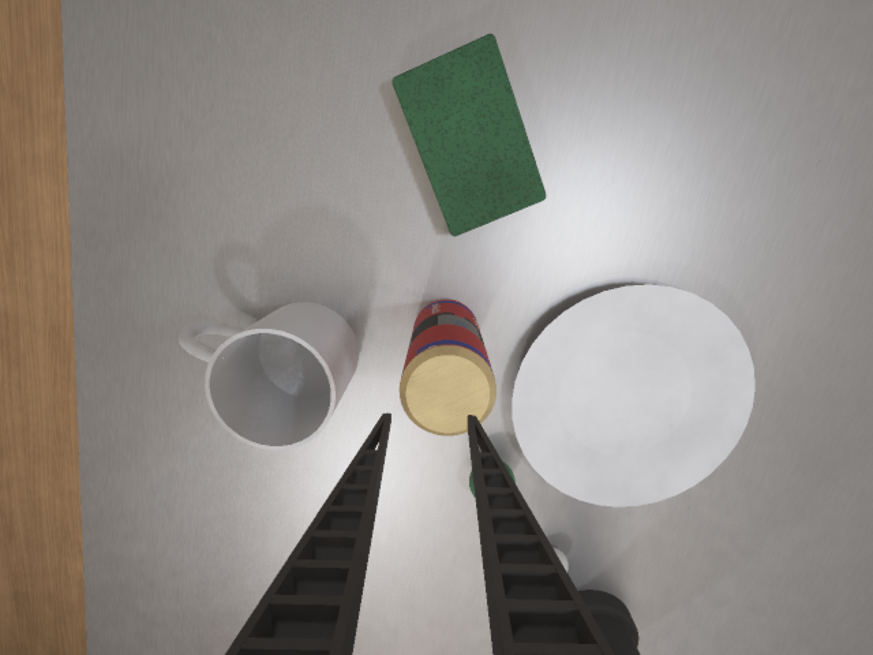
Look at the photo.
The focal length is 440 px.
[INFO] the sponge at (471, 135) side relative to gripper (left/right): right
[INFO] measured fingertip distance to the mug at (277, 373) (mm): 237
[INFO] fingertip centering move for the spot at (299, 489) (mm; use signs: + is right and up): -123, -180
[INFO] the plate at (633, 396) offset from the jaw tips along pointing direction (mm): 180
